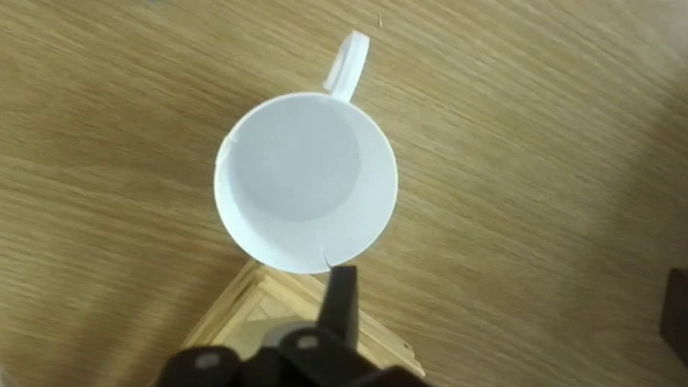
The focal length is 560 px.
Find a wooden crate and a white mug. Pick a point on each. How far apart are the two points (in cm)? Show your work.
Wooden crate: pixel (271, 298), depth ≈ 24.5 cm
White mug: pixel (318, 198), depth ≈ 24.0 cm
Gap in the image plane ≈ 4.8 cm
Depth gap = 24.5 − 24.0 = 0.5 cm
Total distance = √(gap in the image plane² + depth gap²) = √(4.8² + 0.5²) = 4.8 cm
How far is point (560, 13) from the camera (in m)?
0.31
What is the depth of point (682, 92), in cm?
33.8
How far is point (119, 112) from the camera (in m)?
0.27
